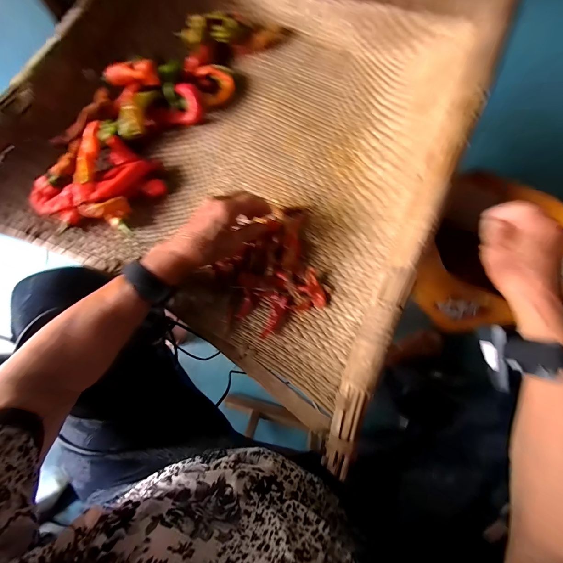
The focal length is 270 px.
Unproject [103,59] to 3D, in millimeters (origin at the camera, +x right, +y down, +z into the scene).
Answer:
(-285, -355, 426)

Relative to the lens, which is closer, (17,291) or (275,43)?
(17,291)

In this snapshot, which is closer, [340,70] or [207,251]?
[207,251]

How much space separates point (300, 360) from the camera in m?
0.354

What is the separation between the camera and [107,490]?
0.324 m

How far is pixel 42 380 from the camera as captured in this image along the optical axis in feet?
0.806

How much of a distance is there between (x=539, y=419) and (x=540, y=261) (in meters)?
0.146

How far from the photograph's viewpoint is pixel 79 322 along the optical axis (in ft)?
0.887

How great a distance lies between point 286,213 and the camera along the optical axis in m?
0.418

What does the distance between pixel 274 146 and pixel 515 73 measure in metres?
1.237

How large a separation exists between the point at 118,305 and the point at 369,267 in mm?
307

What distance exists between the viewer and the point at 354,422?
301 millimetres

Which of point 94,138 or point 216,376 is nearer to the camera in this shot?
point 94,138

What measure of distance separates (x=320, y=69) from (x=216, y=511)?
0.669 metres

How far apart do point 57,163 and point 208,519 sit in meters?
0.489

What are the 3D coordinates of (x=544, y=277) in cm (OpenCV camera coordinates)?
(25.0, -0.4, 25.3)

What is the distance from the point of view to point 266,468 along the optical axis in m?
0.285

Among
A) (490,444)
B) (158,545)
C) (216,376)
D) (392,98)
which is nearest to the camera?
(158,545)

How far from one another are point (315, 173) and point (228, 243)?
207 millimetres

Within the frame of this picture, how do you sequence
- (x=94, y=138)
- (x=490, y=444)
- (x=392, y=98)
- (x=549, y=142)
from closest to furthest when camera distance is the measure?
(x=490, y=444), (x=94, y=138), (x=392, y=98), (x=549, y=142)

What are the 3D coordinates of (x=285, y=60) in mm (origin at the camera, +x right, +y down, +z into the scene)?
(7, -407, 490)

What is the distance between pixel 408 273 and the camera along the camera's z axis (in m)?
0.317

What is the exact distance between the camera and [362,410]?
0.994 ft
